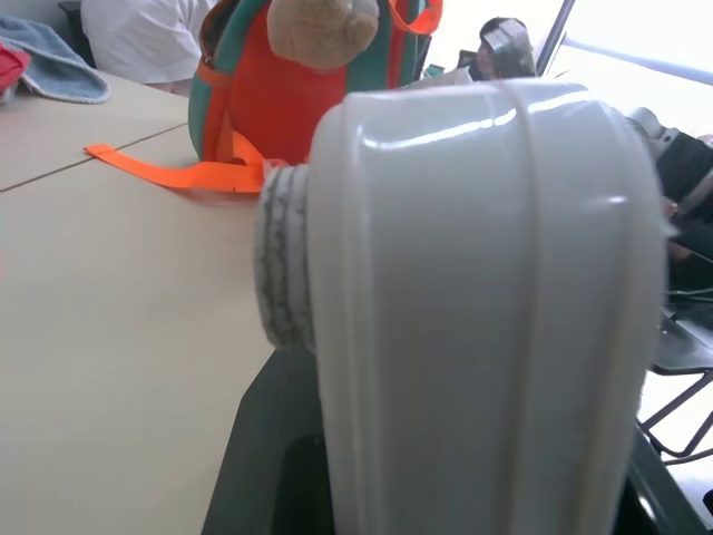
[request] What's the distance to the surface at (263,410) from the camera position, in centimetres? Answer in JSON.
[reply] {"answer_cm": 6.3}
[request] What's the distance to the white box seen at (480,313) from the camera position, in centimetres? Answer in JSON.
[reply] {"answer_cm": 5.3}
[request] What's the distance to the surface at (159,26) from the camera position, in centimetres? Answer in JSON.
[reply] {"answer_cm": 91.6}
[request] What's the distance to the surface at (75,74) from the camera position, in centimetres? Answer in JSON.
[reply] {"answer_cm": 51.8}
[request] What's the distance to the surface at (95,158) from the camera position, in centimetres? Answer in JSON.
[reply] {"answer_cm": 36.5}
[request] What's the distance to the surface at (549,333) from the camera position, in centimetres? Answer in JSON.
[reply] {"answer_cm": 5.4}
